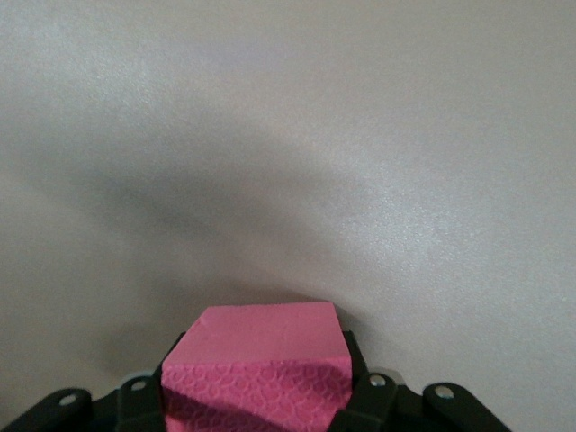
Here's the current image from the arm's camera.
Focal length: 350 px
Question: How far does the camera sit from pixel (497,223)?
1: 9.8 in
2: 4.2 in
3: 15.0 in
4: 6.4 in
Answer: 4

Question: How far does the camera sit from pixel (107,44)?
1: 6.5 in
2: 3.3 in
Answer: 1

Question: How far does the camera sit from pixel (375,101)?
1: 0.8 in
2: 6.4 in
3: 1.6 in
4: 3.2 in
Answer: 2

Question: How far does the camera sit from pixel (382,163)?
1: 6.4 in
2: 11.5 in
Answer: 1

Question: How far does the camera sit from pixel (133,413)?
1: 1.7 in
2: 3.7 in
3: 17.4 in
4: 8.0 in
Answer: 2

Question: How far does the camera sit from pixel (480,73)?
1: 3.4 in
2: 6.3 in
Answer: 2

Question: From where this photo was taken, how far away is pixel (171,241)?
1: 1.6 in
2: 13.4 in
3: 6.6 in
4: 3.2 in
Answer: 3

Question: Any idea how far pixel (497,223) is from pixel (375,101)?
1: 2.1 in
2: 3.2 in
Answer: 2

